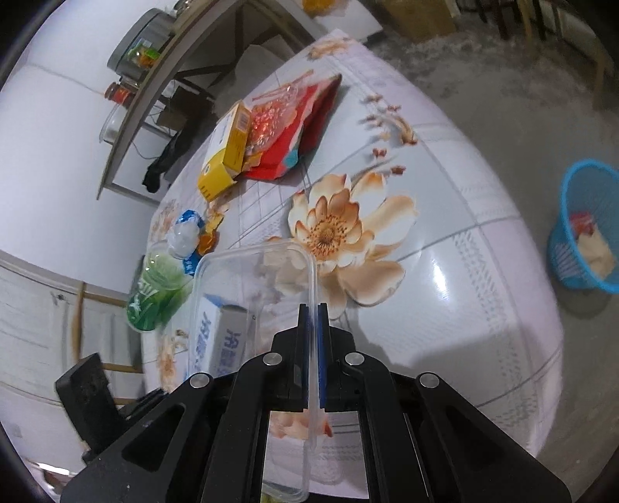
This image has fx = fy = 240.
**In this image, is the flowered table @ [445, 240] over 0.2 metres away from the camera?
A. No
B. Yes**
A

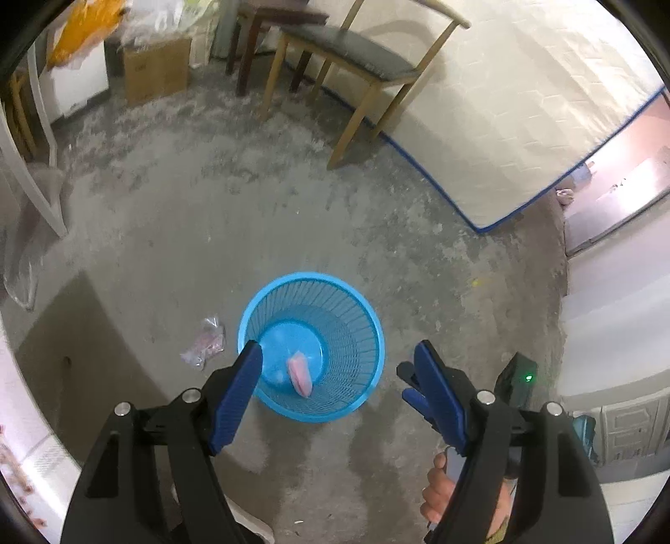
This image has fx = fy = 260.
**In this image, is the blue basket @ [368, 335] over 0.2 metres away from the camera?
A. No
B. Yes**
B

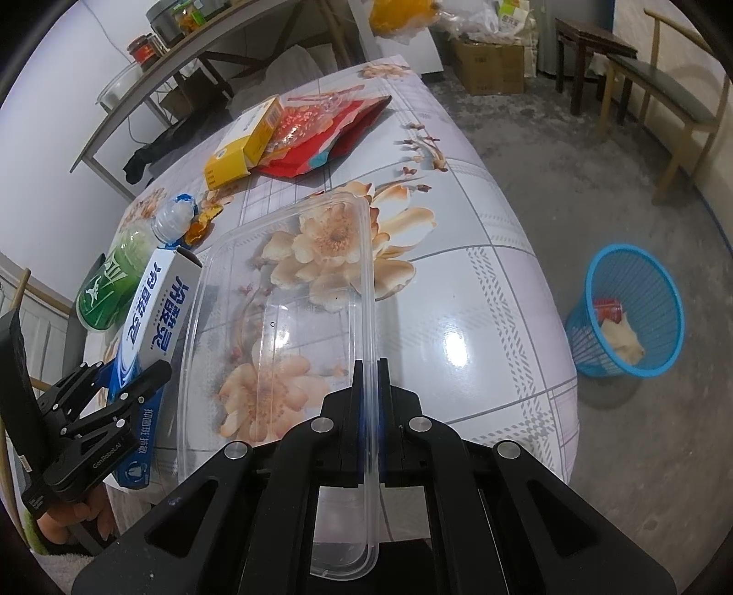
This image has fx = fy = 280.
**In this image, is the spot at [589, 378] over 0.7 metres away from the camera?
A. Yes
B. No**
B

